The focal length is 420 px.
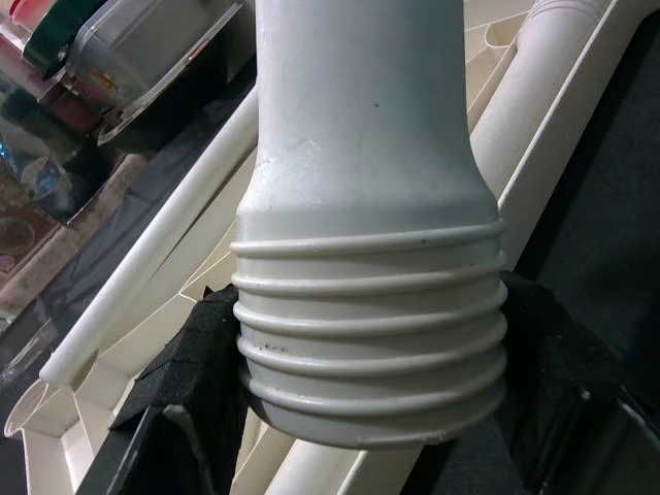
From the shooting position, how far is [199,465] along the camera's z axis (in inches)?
2.55

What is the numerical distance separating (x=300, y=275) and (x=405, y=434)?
0.029 m

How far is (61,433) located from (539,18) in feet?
1.528

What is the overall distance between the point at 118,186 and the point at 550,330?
117.3 centimetres

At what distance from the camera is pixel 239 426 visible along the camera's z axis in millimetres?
79

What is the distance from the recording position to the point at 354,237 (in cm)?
6.0

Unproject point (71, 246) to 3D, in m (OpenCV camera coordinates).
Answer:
(-0.649, -0.003, 1.036)

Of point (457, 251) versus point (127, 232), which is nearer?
point (457, 251)

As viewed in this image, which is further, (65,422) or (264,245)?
(65,422)

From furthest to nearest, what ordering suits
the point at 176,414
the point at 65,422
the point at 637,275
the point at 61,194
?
1. the point at 61,194
2. the point at 65,422
3. the point at 637,275
4. the point at 176,414

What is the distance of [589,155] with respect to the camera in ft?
0.688

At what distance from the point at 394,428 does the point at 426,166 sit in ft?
0.132

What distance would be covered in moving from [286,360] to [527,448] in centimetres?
4.3

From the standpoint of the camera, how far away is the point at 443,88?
0.070 meters

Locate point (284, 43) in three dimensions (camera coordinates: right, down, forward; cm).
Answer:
(-0.9, -3.5, 7.2)

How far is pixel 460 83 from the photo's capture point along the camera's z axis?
2.88 inches

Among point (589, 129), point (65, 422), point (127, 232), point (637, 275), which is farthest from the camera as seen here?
point (127, 232)

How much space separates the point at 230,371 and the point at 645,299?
16.0 cm

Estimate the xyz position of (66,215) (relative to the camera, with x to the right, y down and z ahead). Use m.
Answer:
(-0.659, -0.082, 1.031)

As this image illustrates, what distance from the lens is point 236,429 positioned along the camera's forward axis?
0.077m

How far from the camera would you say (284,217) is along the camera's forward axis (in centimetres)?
6.6

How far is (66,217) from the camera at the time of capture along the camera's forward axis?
1031 millimetres

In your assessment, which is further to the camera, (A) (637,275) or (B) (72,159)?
(B) (72,159)
